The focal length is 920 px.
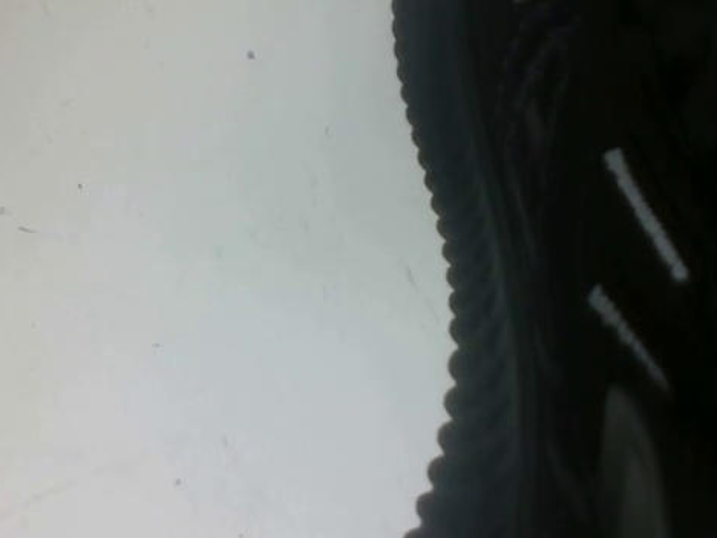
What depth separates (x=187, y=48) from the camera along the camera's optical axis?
15.67 inches

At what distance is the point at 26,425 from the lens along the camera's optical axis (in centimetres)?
34.7

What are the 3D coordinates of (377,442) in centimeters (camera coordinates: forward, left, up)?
(39.4, -0.8, -7.4)

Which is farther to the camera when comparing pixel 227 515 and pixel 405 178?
pixel 405 178

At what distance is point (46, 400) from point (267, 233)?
0.113 m

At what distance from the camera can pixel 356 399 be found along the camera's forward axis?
0.394m

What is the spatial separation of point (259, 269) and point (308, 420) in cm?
6.7

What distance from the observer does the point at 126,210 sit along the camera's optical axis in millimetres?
375

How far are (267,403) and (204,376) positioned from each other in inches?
1.13

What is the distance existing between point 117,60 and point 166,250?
3.30 inches

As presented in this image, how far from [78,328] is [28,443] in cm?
4.7

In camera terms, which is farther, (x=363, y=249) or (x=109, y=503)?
(x=363, y=249)

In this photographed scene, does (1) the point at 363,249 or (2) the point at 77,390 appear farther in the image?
(1) the point at 363,249

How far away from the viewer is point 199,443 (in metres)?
0.368

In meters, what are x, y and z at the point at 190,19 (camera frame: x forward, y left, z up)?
(0.401, 0.073, 0.109)

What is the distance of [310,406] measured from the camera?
0.387 meters

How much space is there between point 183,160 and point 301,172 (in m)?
0.052

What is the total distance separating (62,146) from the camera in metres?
0.372

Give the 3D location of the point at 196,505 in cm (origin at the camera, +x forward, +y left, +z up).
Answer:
(36.3, 6.4, -9.3)

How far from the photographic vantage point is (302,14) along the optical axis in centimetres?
42.0

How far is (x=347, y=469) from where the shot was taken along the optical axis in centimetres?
38.7
